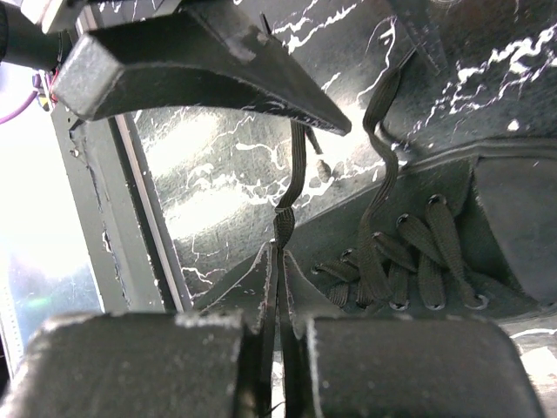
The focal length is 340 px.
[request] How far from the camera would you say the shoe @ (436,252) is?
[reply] Approx. 0.150 m.
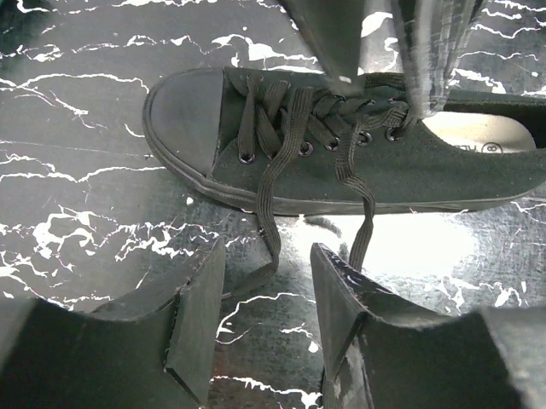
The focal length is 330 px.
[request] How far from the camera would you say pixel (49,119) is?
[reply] Approx. 0.241 m.
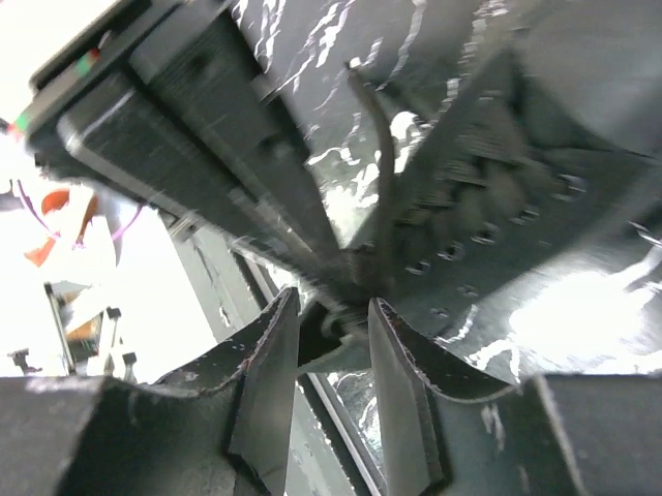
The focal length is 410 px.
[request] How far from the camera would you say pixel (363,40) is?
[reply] Approx. 0.251 m.
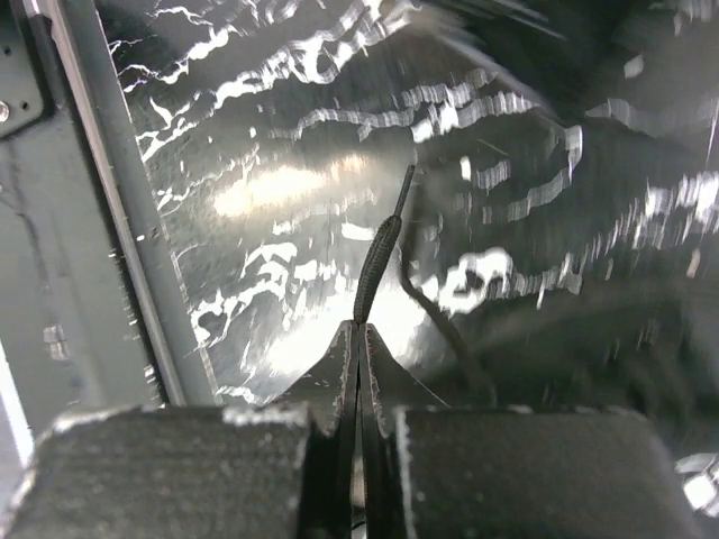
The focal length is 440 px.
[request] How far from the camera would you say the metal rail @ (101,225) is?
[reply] Approx. 0.303 m.
